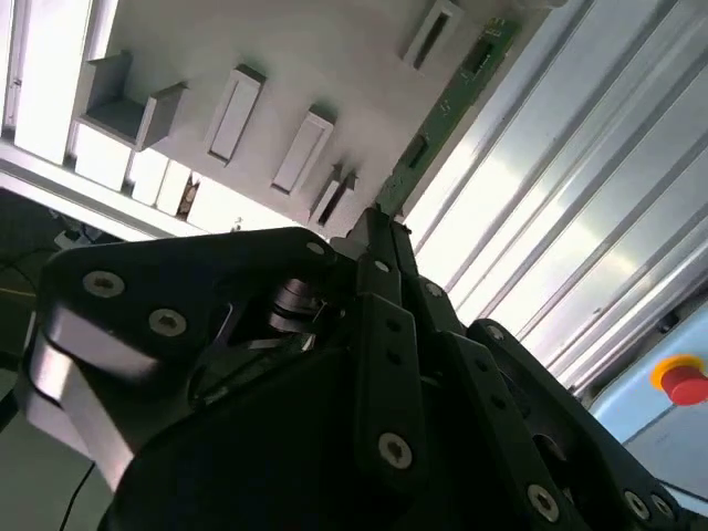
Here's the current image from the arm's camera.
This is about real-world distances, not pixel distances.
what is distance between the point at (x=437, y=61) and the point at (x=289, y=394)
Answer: about 23.0 centimeters
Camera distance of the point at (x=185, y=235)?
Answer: about 31.9 centimeters
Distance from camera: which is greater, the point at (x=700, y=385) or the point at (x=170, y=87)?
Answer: the point at (x=700, y=385)
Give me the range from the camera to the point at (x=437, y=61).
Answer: about 24.9 centimeters
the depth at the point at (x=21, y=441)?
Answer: about 136.0 centimeters
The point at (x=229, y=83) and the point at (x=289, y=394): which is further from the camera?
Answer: the point at (x=229, y=83)
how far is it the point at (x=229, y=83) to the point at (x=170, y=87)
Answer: about 3.5 centimeters
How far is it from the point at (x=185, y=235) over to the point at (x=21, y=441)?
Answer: about 150.5 centimeters
